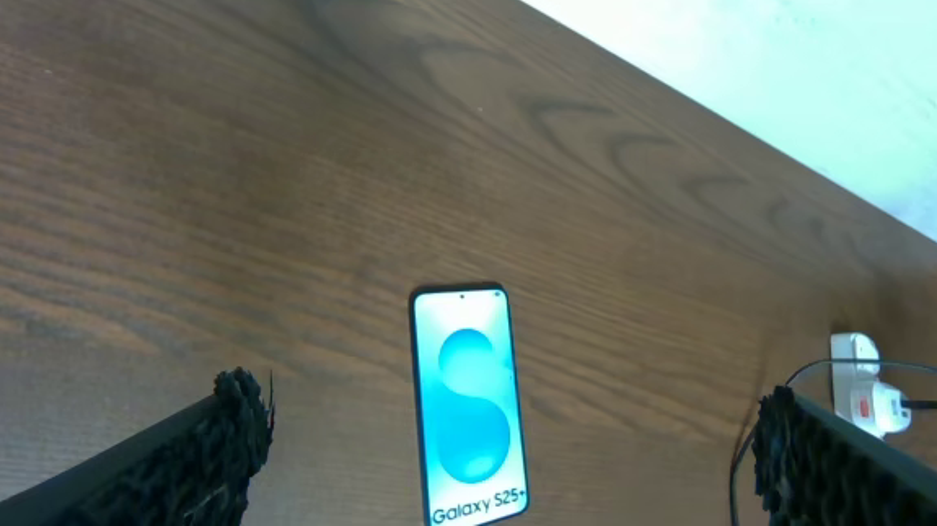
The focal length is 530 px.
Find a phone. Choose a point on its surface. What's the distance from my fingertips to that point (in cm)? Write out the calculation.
Where the fingertips would meet: at (507, 421), depth ≈ 9.5 cm
Phone: at (466, 386), depth ≈ 36.5 cm
Forward = object depth − fingertip depth = 36.5 − 9.5 = 27.0 cm
Right of the fingertips ≈ -3.1 cm
Down from the fingertips ≈ 7.2 cm
Straight-line distance = √(forward² + right² + down²) = √(27.0² + (-3.1)² + 7.2²) = 28.1 cm
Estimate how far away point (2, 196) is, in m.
0.266
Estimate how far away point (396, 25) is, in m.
0.409
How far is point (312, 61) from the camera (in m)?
0.367
